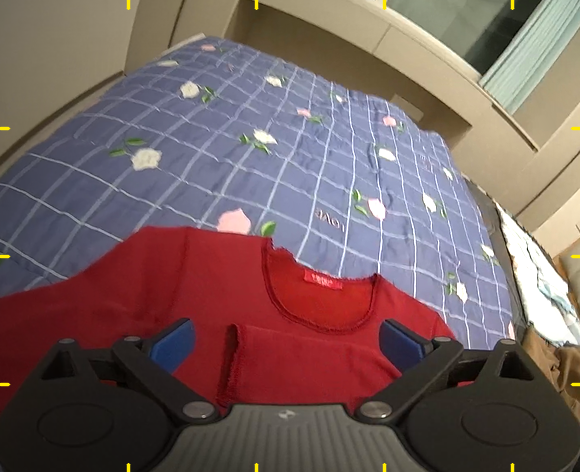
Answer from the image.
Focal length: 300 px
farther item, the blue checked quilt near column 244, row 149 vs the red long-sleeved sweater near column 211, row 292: The blue checked quilt
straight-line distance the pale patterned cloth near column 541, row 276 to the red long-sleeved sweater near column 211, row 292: 115cm
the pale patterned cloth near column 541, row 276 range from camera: 83cm
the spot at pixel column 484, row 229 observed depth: 72cm
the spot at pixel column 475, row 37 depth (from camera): 154cm
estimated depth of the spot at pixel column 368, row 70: 159cm
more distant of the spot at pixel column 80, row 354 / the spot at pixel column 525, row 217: The spot at pixel column 525, row 217
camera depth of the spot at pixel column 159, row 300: 26cm
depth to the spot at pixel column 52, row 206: 28cm
